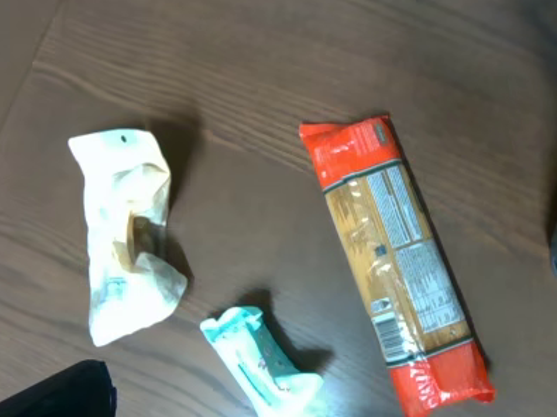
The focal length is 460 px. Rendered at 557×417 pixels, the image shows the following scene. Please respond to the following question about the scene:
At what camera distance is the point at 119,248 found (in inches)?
18.34

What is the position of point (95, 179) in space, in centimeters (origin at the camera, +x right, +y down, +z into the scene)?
(-20.1, -3.1, 53.3)

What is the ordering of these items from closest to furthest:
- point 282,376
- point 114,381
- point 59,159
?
point 282,376, point 114,381, point 59,159

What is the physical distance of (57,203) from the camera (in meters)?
0.553

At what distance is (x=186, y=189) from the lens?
52.0cm

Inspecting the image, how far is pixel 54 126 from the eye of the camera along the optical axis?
0.570m

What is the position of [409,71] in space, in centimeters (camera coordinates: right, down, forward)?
(14.2, -14.8, 48.6)

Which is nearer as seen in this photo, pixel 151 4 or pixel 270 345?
pixel 270 345

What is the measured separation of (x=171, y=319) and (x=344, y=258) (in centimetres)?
19.7

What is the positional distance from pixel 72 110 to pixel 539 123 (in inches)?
20.58

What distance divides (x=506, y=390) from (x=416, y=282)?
0.141 meters

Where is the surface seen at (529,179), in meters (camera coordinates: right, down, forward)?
(0.255, -0.030, 0.440)

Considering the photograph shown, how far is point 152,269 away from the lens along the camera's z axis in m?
0.461

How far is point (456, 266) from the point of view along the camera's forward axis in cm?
44.2

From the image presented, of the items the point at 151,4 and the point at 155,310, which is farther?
the point at 151,4

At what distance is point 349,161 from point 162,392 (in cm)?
31.0

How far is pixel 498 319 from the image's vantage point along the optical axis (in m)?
0.425

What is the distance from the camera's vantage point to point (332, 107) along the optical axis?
49.9cm

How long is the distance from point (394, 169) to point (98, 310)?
13.06 inches

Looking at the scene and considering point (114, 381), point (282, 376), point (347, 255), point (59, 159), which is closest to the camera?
point (282, 376)

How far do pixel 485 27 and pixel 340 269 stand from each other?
303 millimetres

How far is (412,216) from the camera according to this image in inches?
16.88

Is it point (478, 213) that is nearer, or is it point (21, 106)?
point (478, 213)
